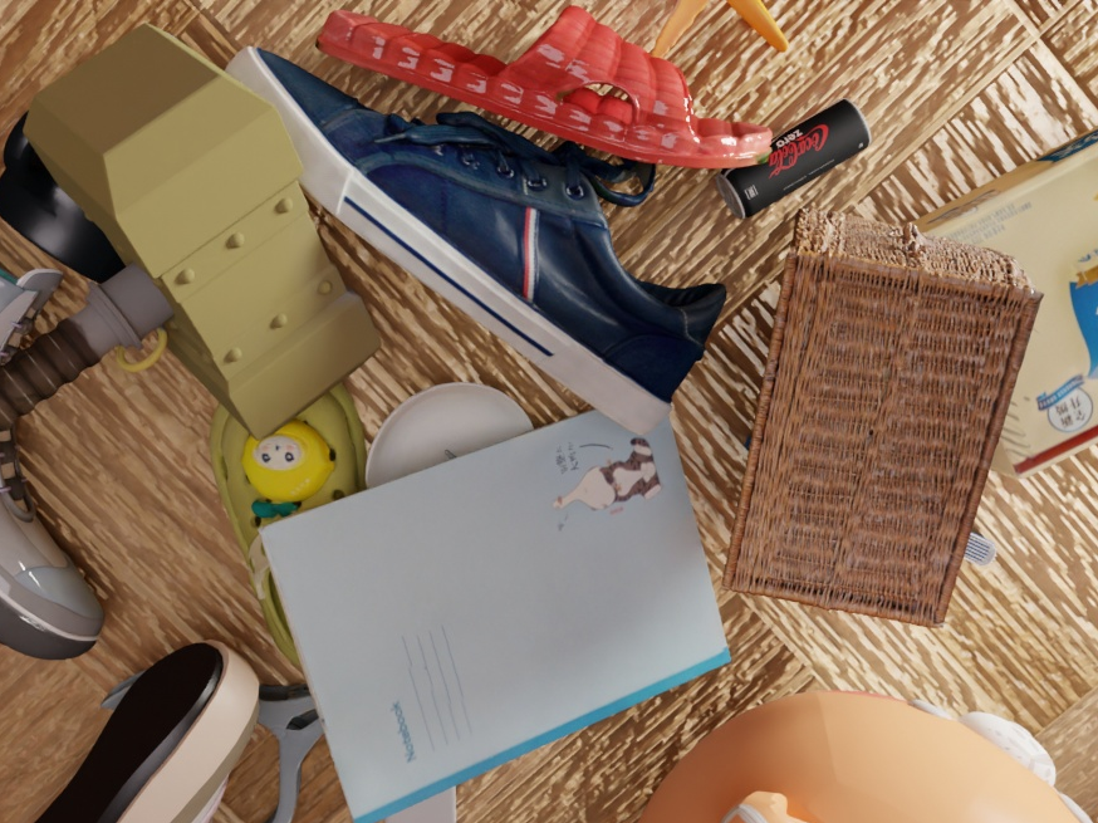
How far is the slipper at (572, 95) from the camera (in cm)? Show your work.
Opposite edges: (327, 15), (756, 164)
Actual span across the line of sight ≈ 23.8 cm
Span in pixels = √((756 - 327)² + (164 - 15)²) = 454 px
Focal length ≈ 1150 px
Distance = focal length × actual span / span in pixels = 1150 × 23.8 / 454 = 60.3 cm
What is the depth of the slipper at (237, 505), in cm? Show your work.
Opposite edges: (248, 433), (291, 663)
Actual span across the line of sight ≈ 13.5 cm
Span in pixels = √((291 - 248)² + (663 - 433)²) = 234 px
Distance = focal length × actual span / span in pixels = 1150 × 13.5 / 234 = 66.3 cm
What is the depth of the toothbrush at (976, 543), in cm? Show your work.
Opposite edges: (748, 436), (995, 559)
Actual span across the line of sight ≈ 16.6 cm
Span in pixels = √((995 - 748)² + (559 - 436)²) = 276 px
Distance = focal length × actual span / span in pixels = 1150 × 16.6 / 276 = 69.2 cm
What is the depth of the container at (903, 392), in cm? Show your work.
Opposite edges: (911, 225), (834, 609)
Actual span across the line of sight ≈ 20.4 cm
Span in pixels = √((911 - 834)² + (609 - 225)²) = 392 px
Distance = focal length × actual span / span in pixels = 1150 × 20.4 / 392 = 59.8 cm
